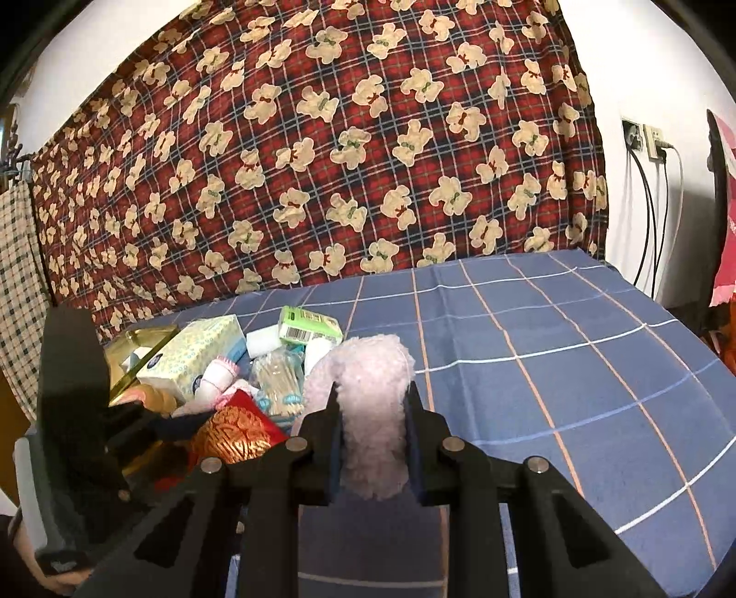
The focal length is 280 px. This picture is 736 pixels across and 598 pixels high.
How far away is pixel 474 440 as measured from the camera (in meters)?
0.175

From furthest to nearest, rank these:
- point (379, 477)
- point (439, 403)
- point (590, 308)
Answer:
point (590, 308)
point (439, 403)
point (379, 477)

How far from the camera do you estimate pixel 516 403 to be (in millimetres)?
194

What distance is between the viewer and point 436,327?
1.043 ft

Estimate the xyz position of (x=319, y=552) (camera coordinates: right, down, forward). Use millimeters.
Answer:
(-30, 138, 121)

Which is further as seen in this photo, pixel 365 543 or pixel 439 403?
pixel 439 403

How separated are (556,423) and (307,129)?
1.709ft

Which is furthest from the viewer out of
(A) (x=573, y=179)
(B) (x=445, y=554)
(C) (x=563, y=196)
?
(C) (x=563, y=196)

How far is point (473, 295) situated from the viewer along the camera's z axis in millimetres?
372

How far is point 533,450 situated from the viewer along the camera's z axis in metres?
0.153

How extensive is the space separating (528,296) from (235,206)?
51.4 centimetres

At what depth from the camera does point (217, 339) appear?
298 millimetres

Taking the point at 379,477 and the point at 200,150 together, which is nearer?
the point at 379,477

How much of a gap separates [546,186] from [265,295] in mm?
584

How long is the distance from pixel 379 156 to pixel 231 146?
0.885ft

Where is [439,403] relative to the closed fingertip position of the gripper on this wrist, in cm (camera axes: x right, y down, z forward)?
(5.4, 3.3, 8.7)

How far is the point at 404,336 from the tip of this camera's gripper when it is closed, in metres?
0.191

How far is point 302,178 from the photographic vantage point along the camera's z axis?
44.0 cm

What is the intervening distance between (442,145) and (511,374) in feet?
1.275

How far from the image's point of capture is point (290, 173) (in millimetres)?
434

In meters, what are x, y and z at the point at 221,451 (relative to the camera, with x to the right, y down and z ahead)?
(-0.098, 0.088, 0.152)

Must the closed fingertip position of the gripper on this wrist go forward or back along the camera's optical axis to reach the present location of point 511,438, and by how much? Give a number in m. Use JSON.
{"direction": "forward", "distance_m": 0.039}

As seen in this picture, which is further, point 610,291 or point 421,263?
point 421,263

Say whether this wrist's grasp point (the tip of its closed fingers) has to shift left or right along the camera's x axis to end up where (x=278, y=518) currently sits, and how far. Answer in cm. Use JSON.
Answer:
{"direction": "left", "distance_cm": 2.1}

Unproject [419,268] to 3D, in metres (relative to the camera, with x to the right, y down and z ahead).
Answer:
(0.089, -0.089, 0.510)

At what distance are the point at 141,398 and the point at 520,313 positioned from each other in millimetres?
421

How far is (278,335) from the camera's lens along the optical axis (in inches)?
12.43
